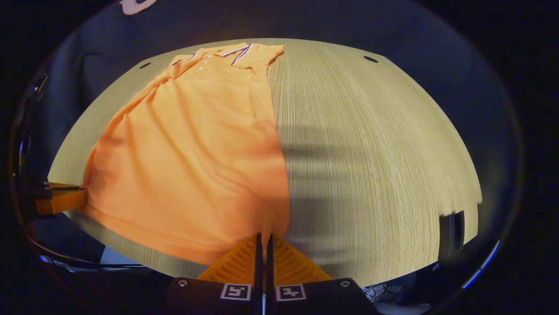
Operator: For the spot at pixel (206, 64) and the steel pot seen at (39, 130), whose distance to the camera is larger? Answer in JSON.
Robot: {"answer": null}
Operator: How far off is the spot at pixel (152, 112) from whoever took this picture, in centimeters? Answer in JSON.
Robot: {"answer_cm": 21.4}
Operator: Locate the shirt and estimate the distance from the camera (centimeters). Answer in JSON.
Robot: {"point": [197, 152], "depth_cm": 17.3}
